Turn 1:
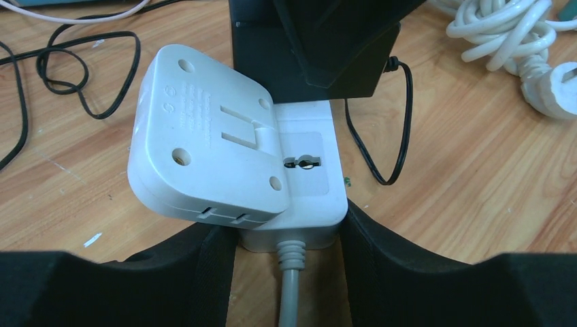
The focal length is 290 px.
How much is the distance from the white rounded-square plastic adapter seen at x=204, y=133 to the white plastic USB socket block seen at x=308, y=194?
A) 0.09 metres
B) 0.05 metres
B) 0.05 metres
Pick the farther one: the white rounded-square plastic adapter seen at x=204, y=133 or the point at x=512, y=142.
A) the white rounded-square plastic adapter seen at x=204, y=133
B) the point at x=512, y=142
B) the point at x=512, y=142
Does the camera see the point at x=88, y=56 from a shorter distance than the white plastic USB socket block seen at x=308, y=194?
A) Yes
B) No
B) No
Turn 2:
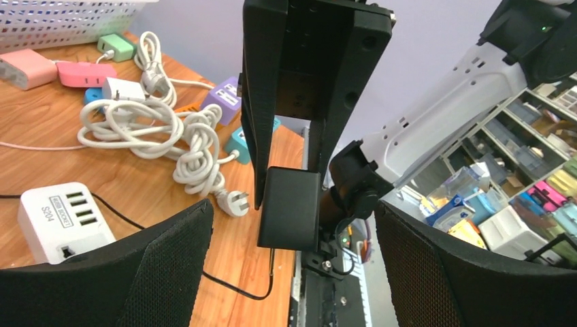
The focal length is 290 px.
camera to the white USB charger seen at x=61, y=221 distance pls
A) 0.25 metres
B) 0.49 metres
A) 0.25 metres
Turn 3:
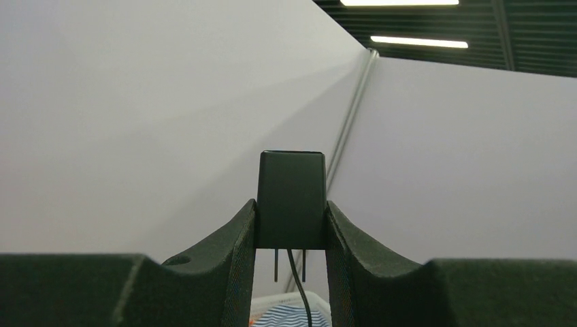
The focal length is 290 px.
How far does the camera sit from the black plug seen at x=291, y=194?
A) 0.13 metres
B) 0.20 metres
A) 0.13 metres
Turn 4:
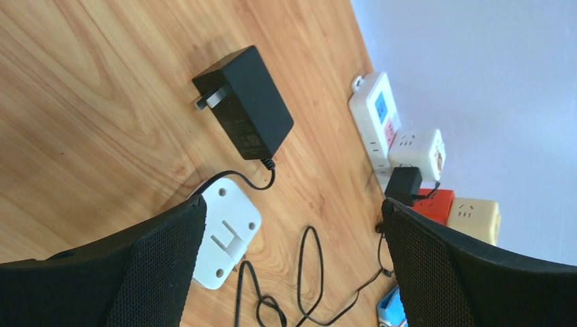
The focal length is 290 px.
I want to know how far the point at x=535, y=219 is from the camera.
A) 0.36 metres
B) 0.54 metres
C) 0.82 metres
B) 0.54 metres
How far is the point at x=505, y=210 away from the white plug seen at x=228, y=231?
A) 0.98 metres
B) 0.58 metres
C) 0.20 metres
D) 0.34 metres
B) 0.58 metres
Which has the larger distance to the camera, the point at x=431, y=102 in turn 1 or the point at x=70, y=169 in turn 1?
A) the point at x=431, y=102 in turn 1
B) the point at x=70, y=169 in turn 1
A) the point at x=431, y=102 in turn 1
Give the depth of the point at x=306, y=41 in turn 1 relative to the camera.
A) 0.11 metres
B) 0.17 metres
A) 0.11 metres
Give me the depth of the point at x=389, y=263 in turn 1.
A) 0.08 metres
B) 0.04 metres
A) 0.08 metres
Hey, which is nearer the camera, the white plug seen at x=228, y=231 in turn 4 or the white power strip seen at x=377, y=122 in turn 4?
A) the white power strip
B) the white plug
B) the white plug
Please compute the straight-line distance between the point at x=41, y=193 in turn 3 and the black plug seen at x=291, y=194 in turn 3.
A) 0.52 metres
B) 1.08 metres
A) 0.52 metres
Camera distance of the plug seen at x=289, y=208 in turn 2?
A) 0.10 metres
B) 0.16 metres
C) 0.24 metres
B) 0.16 metres
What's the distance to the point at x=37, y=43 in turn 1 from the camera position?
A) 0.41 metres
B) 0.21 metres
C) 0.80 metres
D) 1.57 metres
B) 0.21 metres
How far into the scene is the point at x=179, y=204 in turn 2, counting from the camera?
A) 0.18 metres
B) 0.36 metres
B) 0.36 metres
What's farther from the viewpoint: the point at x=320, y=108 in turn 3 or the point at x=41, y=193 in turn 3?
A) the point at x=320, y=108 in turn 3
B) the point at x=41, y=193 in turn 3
A) the point at x=320, y=108 in turn 3
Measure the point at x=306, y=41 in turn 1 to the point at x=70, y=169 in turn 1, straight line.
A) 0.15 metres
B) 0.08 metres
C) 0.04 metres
A) 0.15 metres
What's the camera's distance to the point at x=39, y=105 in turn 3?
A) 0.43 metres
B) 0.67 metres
A) 0.43 metres
